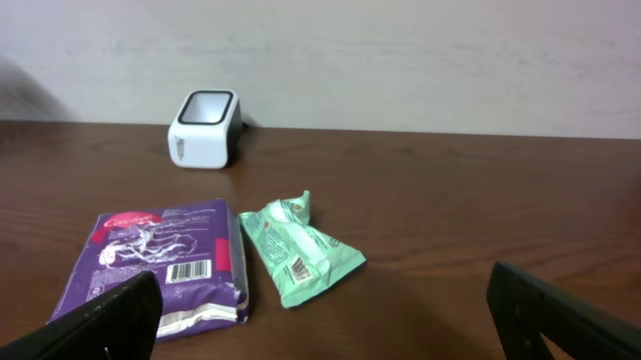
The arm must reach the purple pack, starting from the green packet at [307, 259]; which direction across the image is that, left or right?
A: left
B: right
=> A
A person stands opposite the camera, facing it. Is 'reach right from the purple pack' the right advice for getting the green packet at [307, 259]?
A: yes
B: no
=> B
